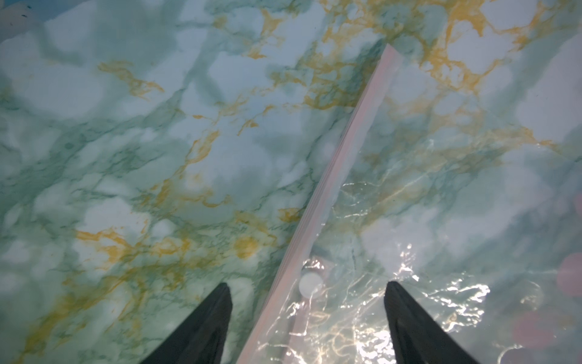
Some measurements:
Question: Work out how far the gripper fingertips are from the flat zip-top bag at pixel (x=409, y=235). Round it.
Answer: 8 centimetres

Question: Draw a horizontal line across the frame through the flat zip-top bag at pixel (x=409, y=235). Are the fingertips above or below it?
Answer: below

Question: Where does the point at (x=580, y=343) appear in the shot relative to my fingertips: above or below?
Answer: below

